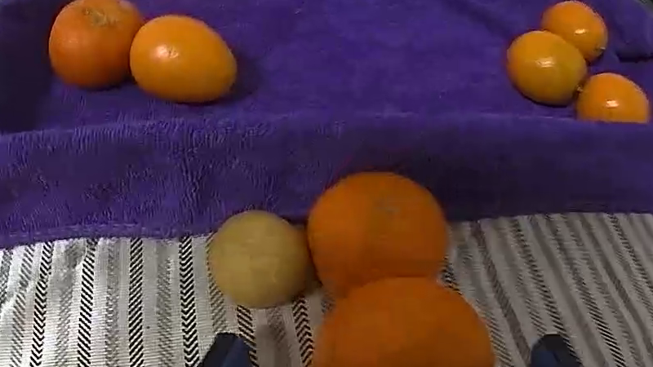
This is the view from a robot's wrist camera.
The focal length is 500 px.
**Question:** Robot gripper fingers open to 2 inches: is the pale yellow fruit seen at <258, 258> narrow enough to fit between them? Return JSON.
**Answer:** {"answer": true}

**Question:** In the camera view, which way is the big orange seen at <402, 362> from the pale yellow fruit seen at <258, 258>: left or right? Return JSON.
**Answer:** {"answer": "right"}

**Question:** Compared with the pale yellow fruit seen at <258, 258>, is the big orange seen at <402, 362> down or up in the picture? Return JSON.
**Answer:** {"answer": "down"}

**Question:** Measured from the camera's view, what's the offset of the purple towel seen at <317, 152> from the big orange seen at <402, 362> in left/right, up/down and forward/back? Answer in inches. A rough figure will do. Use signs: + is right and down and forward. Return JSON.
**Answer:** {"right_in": -1, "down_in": -2, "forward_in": 2}

